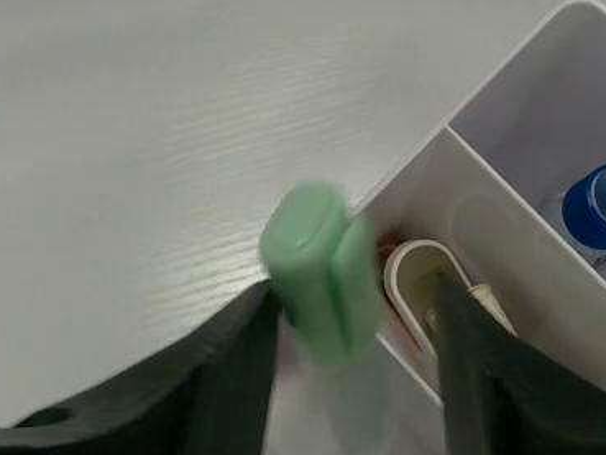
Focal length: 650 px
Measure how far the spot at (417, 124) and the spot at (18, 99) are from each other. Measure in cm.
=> about 18 cm
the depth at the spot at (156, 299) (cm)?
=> about 28 cm
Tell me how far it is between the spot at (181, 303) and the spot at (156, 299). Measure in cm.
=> about 1 cm
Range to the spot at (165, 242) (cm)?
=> about 28 cm
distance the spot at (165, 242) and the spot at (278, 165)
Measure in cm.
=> about 6 cm
